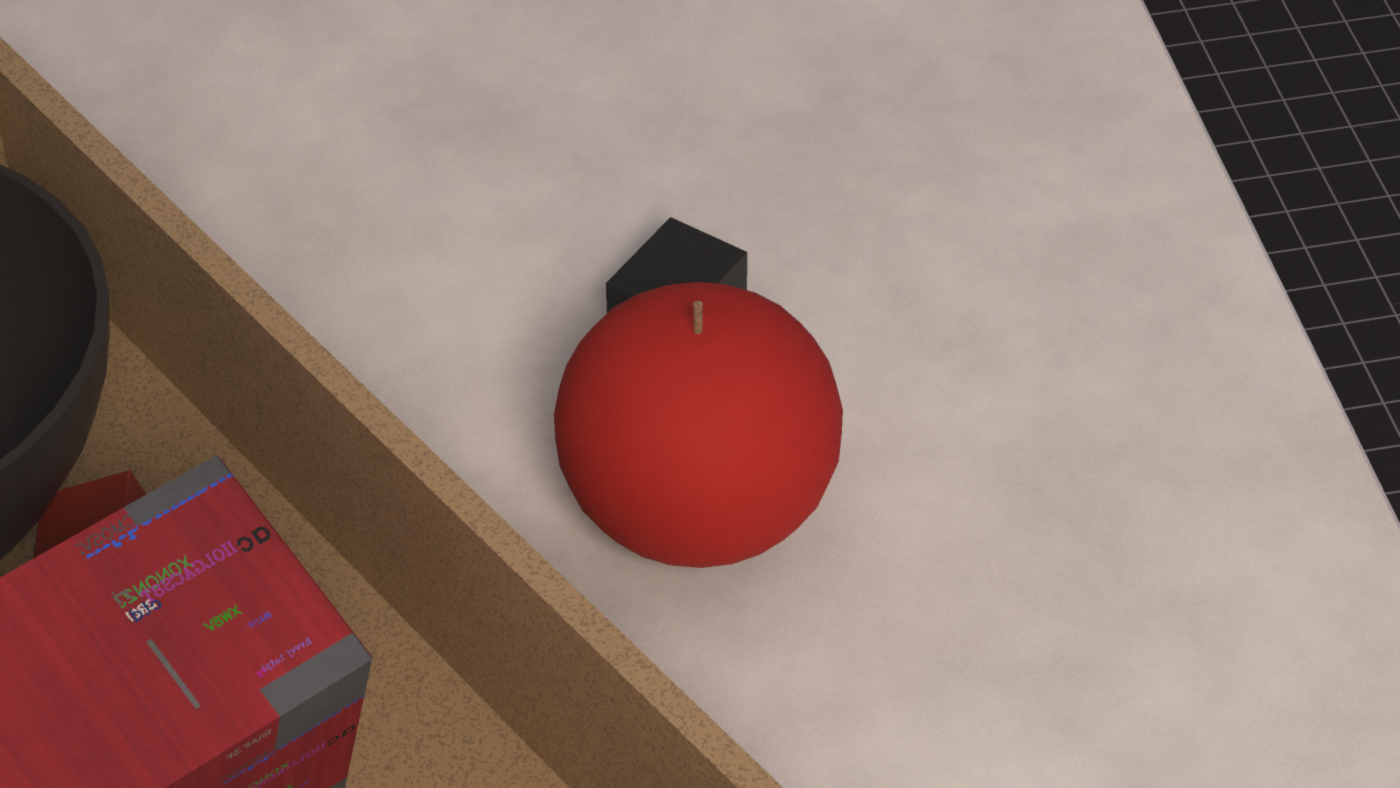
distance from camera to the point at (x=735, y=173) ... 37 in
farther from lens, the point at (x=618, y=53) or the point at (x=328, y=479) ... the point at (x=618, y=53)
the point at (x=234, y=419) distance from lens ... 34 in
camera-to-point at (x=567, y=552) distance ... 33 in
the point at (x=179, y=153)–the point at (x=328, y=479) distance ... 7 in
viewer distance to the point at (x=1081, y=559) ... 33 in
